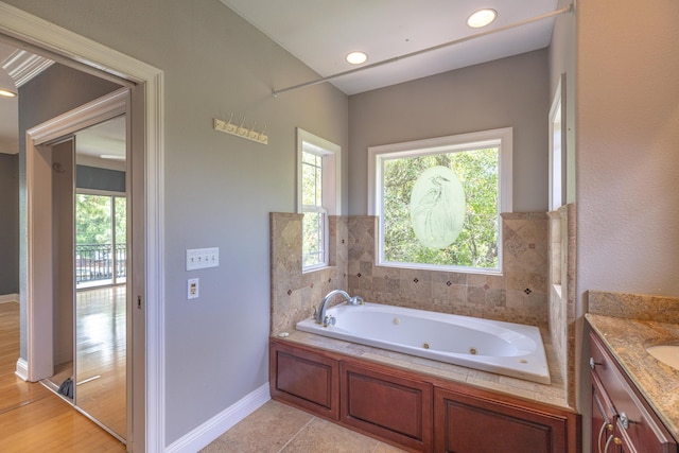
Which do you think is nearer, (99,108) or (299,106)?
(99,108)

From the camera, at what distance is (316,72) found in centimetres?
289

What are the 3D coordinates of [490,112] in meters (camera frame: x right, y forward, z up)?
(1.33, 2.69, 1.00)

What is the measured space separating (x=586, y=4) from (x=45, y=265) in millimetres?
4053

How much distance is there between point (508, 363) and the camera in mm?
1803

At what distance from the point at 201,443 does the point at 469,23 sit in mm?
3286

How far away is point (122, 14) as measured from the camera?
1.47 metres

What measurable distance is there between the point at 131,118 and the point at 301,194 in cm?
133

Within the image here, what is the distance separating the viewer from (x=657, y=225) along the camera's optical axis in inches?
51.6

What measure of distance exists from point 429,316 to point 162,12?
287cm

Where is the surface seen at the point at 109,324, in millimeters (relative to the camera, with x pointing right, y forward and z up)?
(-2229, 2977, -947)

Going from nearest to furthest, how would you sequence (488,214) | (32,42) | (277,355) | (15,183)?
(32,42) → (277,355) → (488,214) → (15,183)

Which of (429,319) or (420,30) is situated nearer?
(420,30)

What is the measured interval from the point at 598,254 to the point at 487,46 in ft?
6.22

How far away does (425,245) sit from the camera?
10.2 ft

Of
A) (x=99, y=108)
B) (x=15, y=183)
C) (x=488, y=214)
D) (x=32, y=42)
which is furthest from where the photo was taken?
(x=15, y=183)

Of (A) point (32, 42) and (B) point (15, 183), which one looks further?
(B) point (15, 183)

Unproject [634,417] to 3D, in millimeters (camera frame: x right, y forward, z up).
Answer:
(807, 838, -522)

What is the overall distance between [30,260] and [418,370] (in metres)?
3.16

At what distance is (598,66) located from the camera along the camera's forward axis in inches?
54.2

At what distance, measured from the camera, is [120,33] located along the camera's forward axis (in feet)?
4.82

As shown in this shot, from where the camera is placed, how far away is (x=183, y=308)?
1770 mm

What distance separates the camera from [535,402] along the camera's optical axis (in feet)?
5.00
